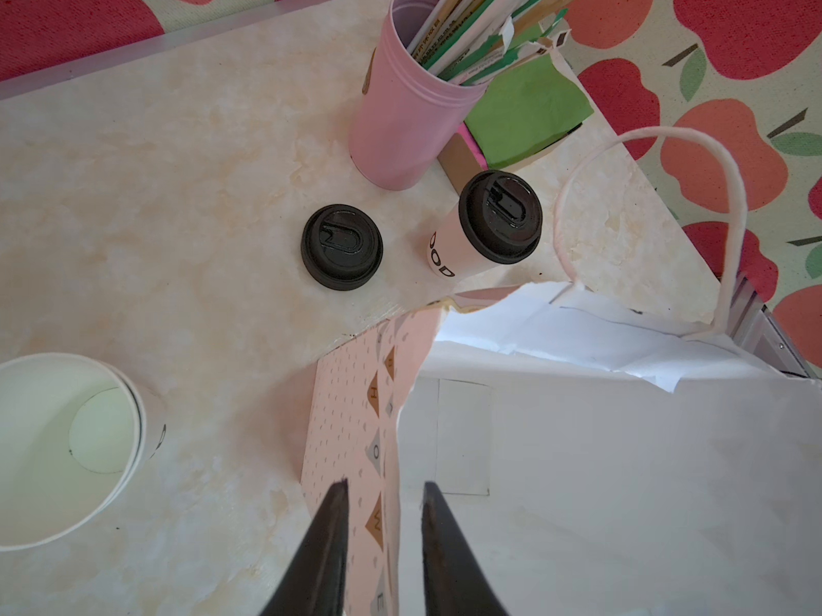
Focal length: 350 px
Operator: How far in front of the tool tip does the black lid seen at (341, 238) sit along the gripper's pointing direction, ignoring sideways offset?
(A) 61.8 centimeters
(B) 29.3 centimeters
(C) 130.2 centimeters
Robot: B
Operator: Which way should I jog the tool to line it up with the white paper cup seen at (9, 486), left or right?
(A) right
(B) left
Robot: B
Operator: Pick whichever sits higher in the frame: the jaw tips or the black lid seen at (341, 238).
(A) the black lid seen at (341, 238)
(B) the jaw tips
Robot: A
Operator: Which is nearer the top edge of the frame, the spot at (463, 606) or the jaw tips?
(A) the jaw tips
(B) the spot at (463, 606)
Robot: A
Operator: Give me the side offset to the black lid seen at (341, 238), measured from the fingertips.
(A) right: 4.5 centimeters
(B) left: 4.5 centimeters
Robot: B
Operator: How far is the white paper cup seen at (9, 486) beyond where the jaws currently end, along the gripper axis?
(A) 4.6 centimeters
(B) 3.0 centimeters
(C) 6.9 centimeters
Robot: C
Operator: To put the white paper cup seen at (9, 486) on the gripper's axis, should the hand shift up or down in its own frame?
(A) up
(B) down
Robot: B
